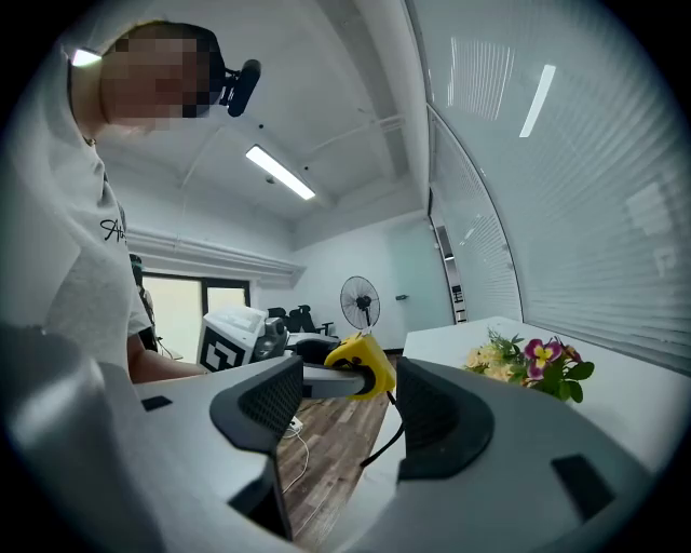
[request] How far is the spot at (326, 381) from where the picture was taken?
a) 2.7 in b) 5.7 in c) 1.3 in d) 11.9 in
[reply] b
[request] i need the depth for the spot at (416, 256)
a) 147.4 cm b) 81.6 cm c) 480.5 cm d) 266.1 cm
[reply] d
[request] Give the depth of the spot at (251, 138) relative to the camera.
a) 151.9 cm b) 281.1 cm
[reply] a
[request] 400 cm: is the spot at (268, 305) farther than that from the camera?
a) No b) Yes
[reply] a
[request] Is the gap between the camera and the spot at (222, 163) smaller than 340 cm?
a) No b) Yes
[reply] b
